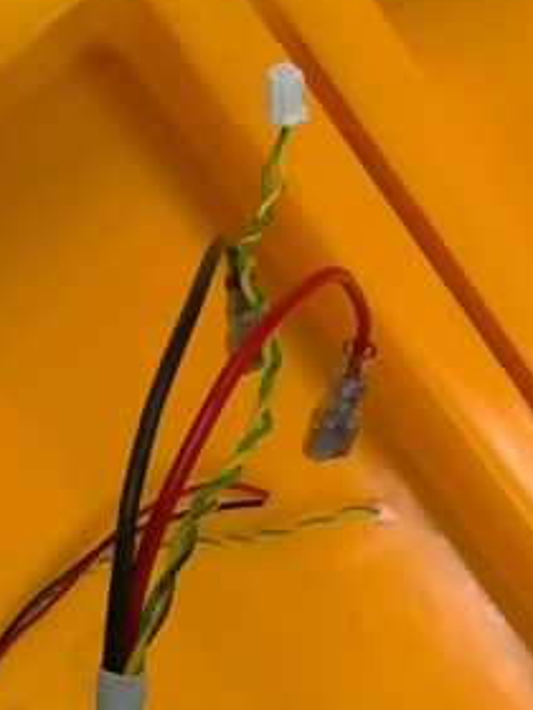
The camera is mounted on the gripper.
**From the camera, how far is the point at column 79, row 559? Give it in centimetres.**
26.9 centimetres

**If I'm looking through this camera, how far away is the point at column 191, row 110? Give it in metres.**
0.221 metres

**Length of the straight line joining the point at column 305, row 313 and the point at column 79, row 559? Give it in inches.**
3.5 inches

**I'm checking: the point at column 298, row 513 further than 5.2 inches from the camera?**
Yes

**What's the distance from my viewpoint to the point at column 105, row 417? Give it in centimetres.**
26.5 centimetres

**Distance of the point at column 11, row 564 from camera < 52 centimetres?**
Yes

